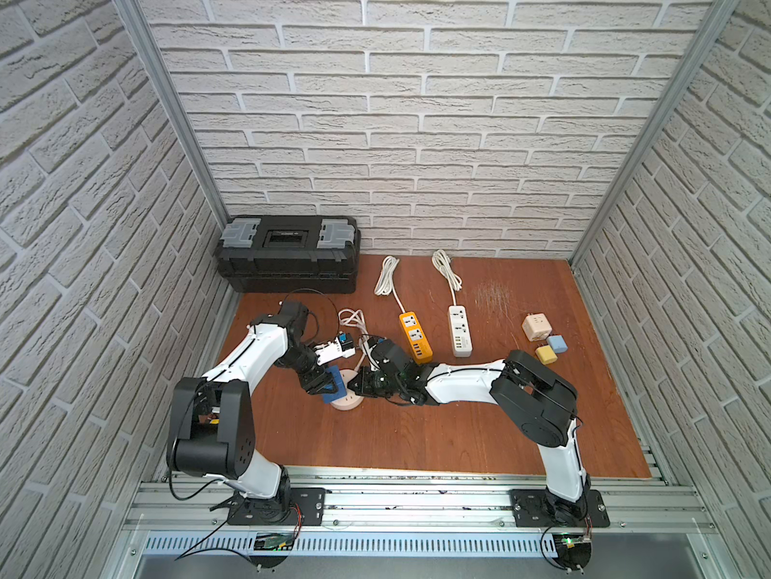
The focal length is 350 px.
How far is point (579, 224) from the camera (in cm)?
115.9
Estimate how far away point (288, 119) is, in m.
0.90
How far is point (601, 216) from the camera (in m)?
1.09
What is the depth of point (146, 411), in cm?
79.2
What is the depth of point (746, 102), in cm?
66.8
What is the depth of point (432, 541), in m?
0.72
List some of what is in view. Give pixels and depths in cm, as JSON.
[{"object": "white power strip", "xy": [463, 346], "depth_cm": 98.1}, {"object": "yellow charger plug", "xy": [546, 355], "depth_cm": 97.6}, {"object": "beige plug adapter", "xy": [537, 326], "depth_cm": 99.7}, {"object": "orange power strip", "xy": [420, 344], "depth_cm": 98.1}, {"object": "orange strip white cable", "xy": [384, 286], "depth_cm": 110.1}, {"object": "aluminium mounting rail", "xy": [386, 514], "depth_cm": 76.1}]
